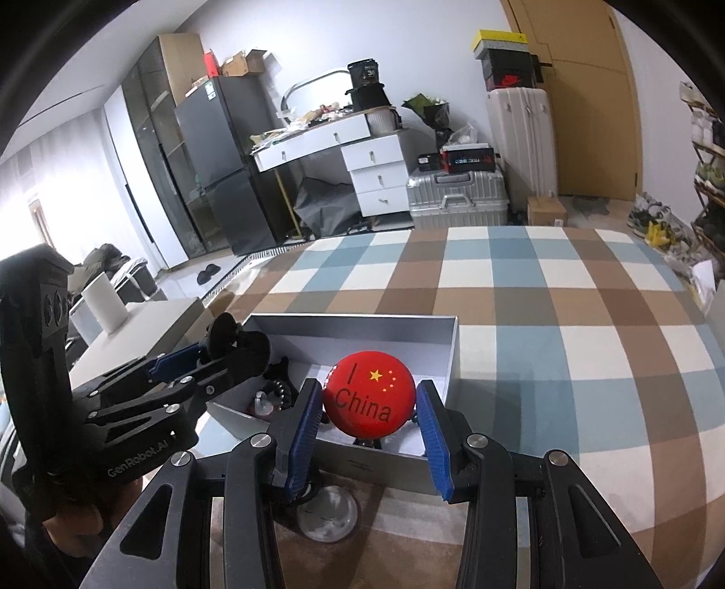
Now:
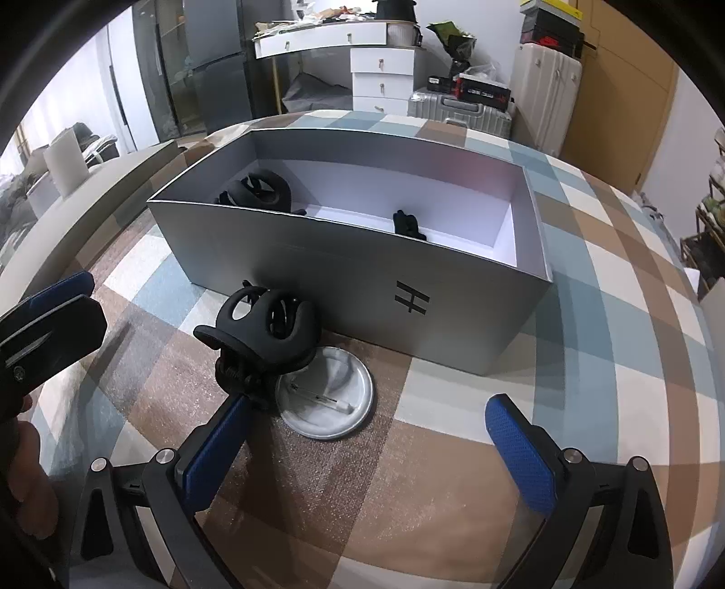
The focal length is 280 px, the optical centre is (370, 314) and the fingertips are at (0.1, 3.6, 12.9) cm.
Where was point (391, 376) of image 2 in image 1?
[371, 501]
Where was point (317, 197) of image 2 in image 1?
[317, 360]
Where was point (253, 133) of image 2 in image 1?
[254, 319]
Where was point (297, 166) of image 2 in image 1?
[294, 341]
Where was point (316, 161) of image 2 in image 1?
[307, 337]
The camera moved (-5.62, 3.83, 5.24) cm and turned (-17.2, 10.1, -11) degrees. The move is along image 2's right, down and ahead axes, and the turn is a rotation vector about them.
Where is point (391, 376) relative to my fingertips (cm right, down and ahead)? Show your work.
Match in image 1: (371, 501)
Lens distortion: too large to triangulate
Estimated depth ≈ 12.2 cm
Right of the camera = (x - centre x) * depth / focal length = (391 - 370) * 12.2 / 280 = 0.9 cm
Down from the camera = (y - centre y) * depth / focal length = (376 - 314) * 12.2 / 280 = 2.7 cm
Offset = (right, down, depth) - fingertips = (0.9, 2.7, 12.2) - (0.1, 3.6, 12.9) = (0.8, -0.9, -0.7) cm
Would closing now pinch that exact spot? maybe
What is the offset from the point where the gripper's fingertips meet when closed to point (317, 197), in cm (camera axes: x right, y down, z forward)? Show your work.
Match in image 1: (317, 360)
Lens distortion: too large to triangulate
Estimated depth ≈ 18.7 cm
Right of the camera ≈ -3.8 cm
Down from the camera ≈ -8.5 cm
Offset = (right, down, depth) - fingertips = (-3.8, -8.5, 18.7) - (0.1, 3.6, 12.9) = (-3.9, -12.1, 5.8) cm
Would closing now pinch that exact spot? no
